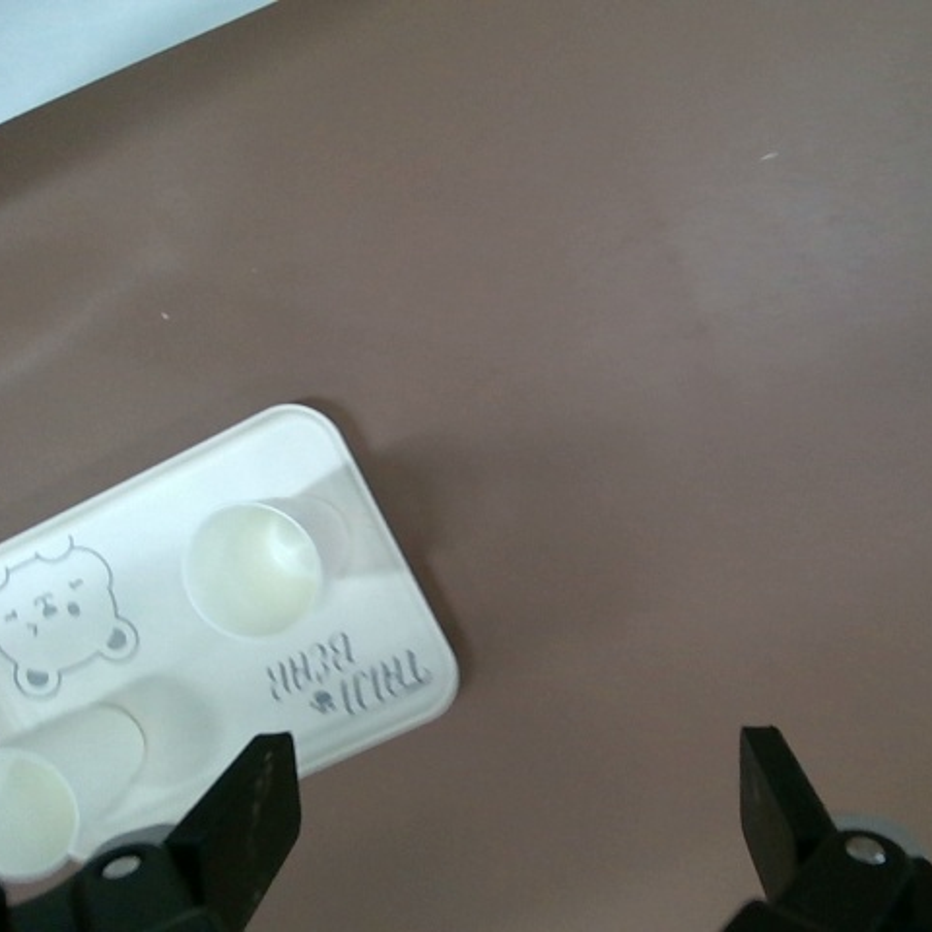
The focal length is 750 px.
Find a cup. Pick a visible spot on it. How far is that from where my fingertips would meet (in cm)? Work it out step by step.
Where the fingertips would meet: at (520, 742), depth ≈ 16.4 cm
Cup: at (24, 797), depth ≈ 41.2 cm
Ahead = object depth - fingertip depth = 41.2 - 16.4 = 24.8 cm
Right of the fingertips ≈ -29.1 cm
Down from the fingertips ≈ 12.2 cm
Straight-line distance = √(ahead² + right² + down²) = √(24.8² + (-29.1)² + 12.2²) = 40.1 cm
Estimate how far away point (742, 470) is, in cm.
46.7
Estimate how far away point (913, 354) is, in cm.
45.4
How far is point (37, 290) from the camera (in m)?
0.471
